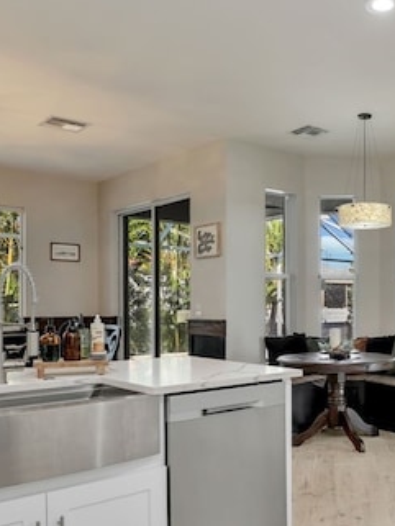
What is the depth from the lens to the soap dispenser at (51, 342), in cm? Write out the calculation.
Opposite edges: (49, 324), (50, 361)
Physical size across the line of sight ~ 17.1 cm
Size in pixels = sqrt((50 - 49)**2 + (361 - 324)**2) = 37 px
Focal length ~ 580 px
Distance = focal length * physical size / size in pixels = 580 * 17.1 / 37 = 268.1 cm
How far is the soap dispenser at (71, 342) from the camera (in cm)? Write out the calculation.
Opposite edges: (72, 318), (72, 360)
Physical size across the line of sight ~ 19.6 cm
Size in pixels = 360 - 318 = 42 px
Distance = focal length * physical size / size in pixels = 580 * 19.6 / 42 = 270.7 cm
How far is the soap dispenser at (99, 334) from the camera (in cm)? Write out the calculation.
Opposite edges: (97, 315), (98, 359)
Physical size across the line of sight ~ 20.6 cm
Size in pixels = sqrt((98 - 97)**2 + (359 - 315)**2) = 44 px
Distance = focal length * physical size / size in pixels = 580 * 20.6 / 44 = 271.5 cm
